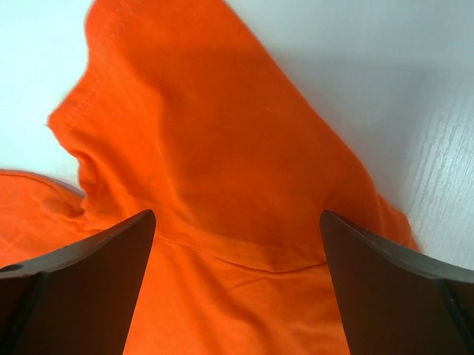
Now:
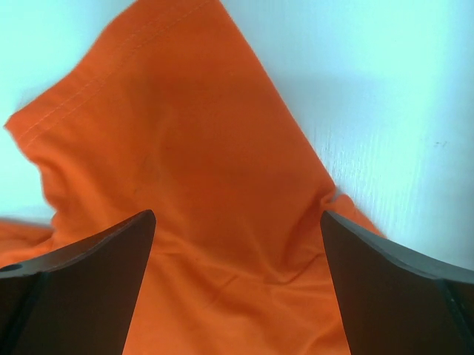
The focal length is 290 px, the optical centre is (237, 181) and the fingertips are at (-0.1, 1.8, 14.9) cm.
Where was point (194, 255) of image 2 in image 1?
[204, 249]
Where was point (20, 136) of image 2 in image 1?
[57, 132]
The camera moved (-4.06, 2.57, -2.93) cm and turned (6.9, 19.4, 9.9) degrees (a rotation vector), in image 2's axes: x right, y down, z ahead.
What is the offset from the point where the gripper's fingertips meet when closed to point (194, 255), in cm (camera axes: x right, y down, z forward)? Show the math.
Same point in image 1: (204, 249)
Lens distortion: small
Without the rotation = (204, 249) rotated by (-6.9, -19.4, -9.9) degrees = (111, 311)
Parallax in x = 111 - 194 = -83 px
Pixels from centre = 111 - 237 = -126 px
Depth = (focal length * move right - pixels from centre * move ahead) / parallax = (290 * (-4.06) - (-126) * (-2.93)) / (-83) = (-1177.4 - 369.18) / (-83) = -1546.58 / (-83) = 18.6 cm
Right of the camera = (x - centre x) * depth / focal length = (194 - 237) * 18.6 / 290 = -2.8 cm
Down from the camera = (y - centre y) * depth / focal length = (255 - 181) * 18.6 / 290 = 4.7 cm
From the fingertips = (right, down, depth) - fingertips = (-2.8, 4.7, 18.6) - (-0.1, 1.8, 14.9) = (-2.7, 2.9, 3.7) cm
Is that point where the fingertips would close? no
